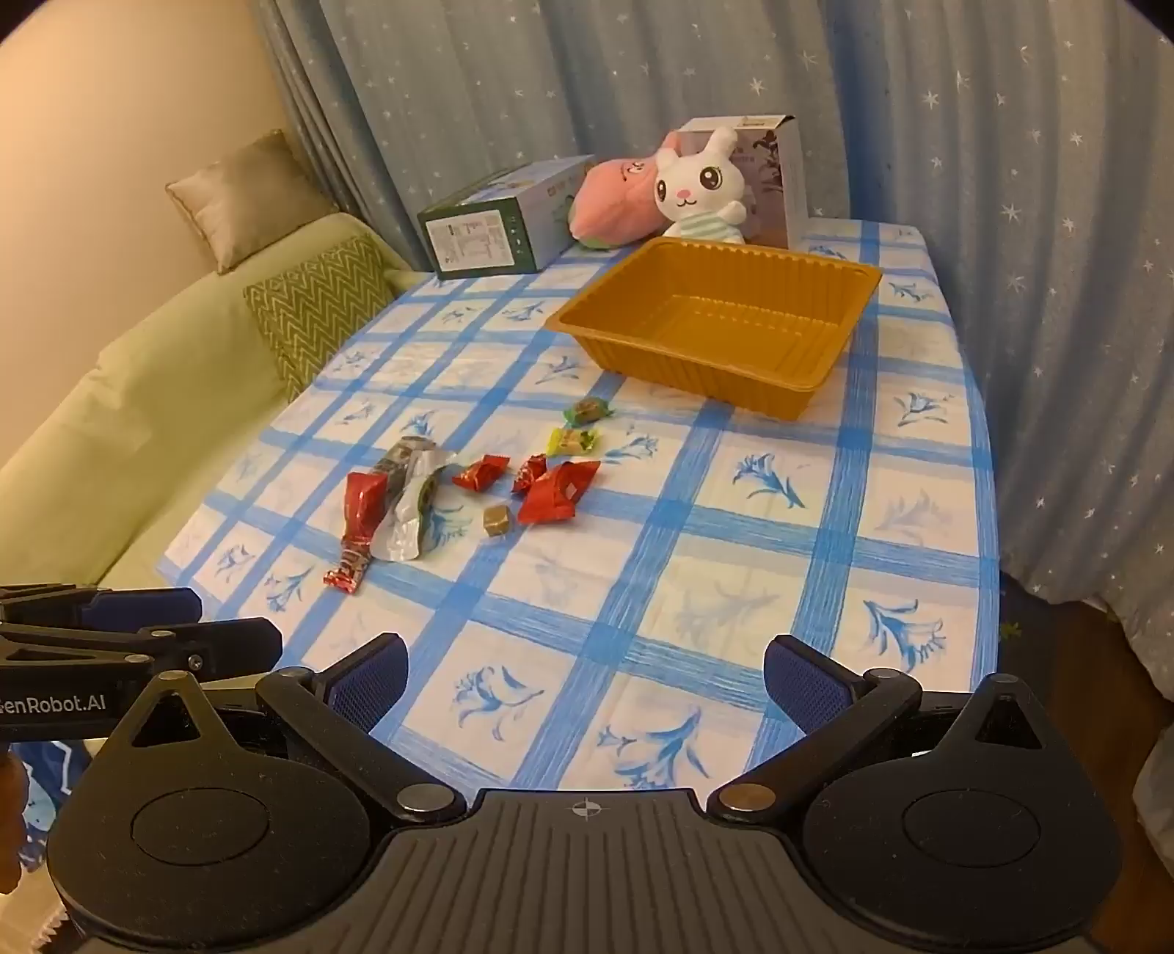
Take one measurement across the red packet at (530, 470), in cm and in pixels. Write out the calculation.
Actual size ≈ 3.8 cm
Edge pixels: (511, 490), (545, 457)
Apparent size = √((545 − 511)² + (490 − 457)²) = 47 px
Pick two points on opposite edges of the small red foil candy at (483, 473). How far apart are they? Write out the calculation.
Actual size ≈ 4.8 cm
Edge pixels: (462, 487), (508, 457)
Apparent size = √((508 − 462)² + (487 − 457)²) = 55 px
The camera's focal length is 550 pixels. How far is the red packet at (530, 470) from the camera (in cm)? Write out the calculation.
Distance from the camera = focal length × actual size / apparent size = 550 × 3.8 / 47 = 44.5 cm
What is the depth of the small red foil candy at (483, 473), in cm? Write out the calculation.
Distance from the camera = focal length × actual size / apparent size = 550 × 4.8 / 55 = 48.0 cm
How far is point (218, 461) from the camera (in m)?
1.344
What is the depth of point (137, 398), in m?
1.109
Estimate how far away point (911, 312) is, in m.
0.494
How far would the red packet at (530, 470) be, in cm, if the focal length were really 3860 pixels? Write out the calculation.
Distance from the camera = focal length × actual size / apparent size = 3860 × 3.8 / 47 = 312.1 cm
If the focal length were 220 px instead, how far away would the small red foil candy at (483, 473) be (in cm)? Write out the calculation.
Distance from the camera = focal length × actual size / apparent size = 220 × 4.8 / 55 = 19.2 cm
